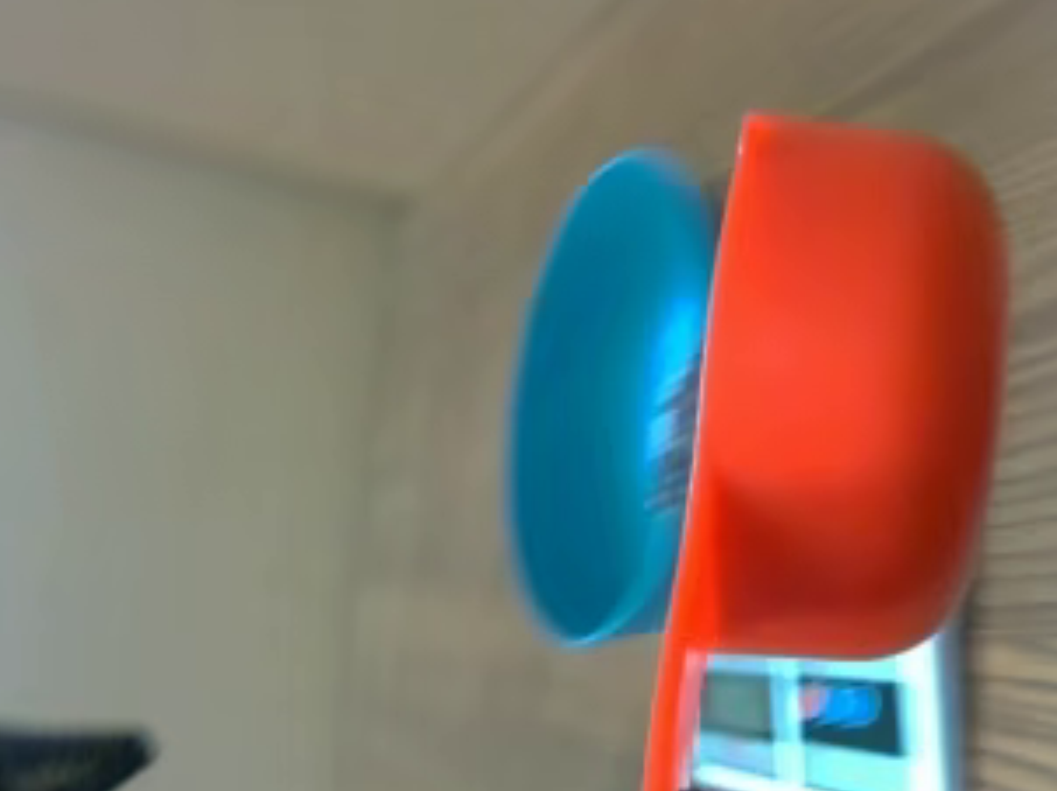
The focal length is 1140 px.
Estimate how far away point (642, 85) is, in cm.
65.2
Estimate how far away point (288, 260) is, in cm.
109.6
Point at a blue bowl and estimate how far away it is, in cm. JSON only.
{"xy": [617, 309], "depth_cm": 45.4}
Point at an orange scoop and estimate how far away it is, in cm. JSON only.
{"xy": [852, 355], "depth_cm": 11.0}
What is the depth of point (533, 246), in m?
0.778
